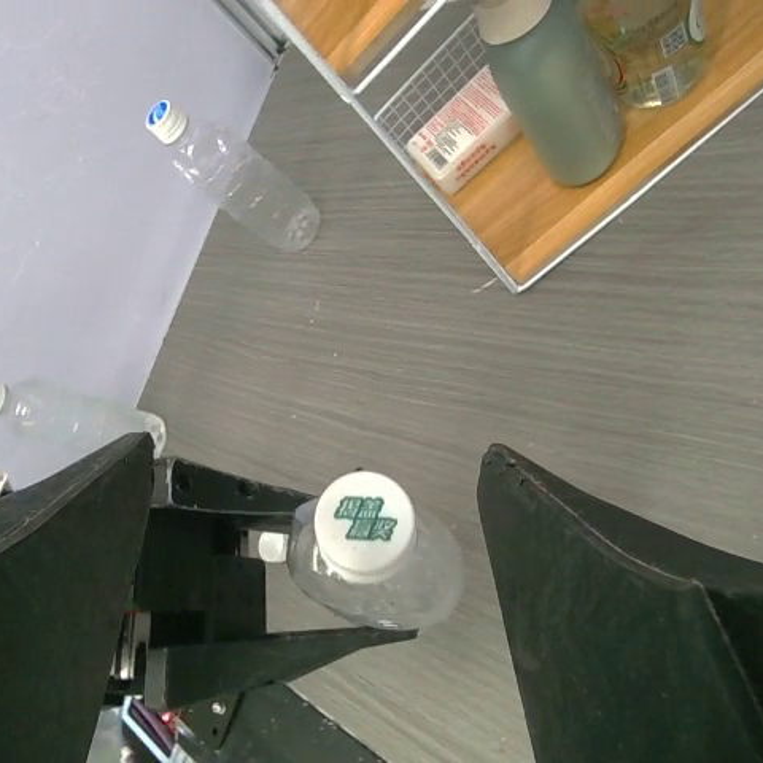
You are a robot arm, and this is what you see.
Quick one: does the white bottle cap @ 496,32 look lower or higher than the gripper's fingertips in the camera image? In the camera image, the white bottle cap @ 496,32 appears higher than the gripper's fingertips.
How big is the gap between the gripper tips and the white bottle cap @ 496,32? That's about 356 millimetres.
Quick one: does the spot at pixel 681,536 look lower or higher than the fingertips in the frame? In the frame, the spot at pixel 681,536 appears lower than the fingertips.
